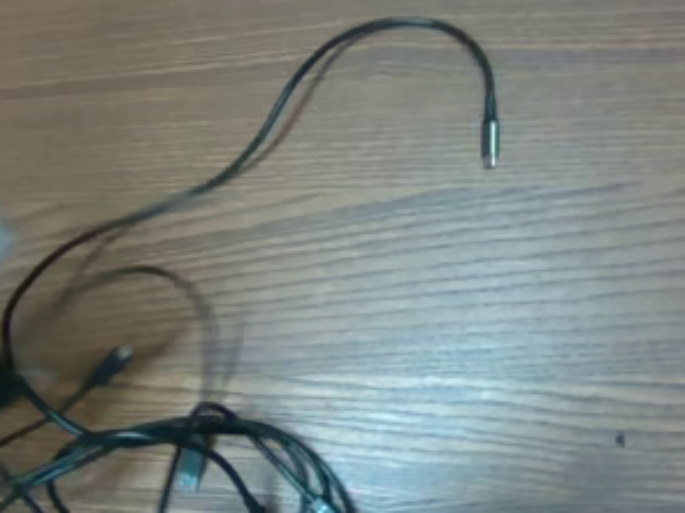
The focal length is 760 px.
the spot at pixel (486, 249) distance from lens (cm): 47.6
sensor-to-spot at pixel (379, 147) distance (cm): 50.2
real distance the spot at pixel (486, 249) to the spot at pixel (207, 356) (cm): 19.0
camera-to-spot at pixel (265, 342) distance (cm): 48.1
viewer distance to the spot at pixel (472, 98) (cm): 50.1
